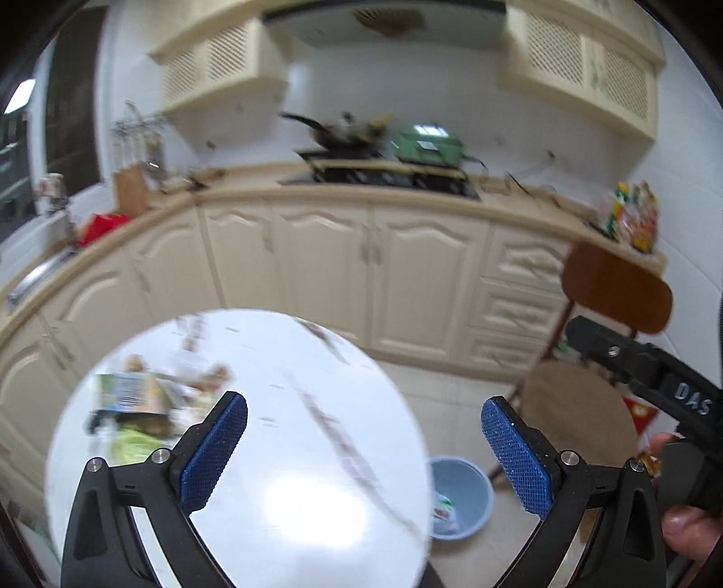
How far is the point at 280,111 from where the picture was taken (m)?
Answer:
1.292 m
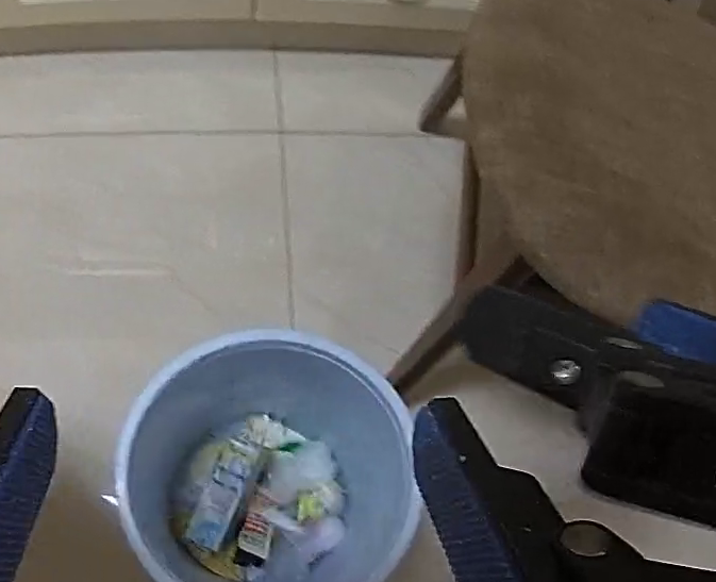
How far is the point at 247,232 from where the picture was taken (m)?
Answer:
0.905 m
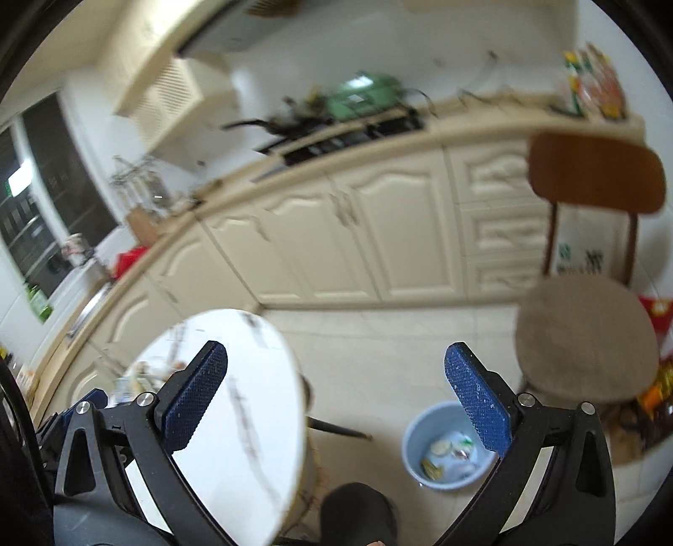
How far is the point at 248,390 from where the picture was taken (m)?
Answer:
0.326 m
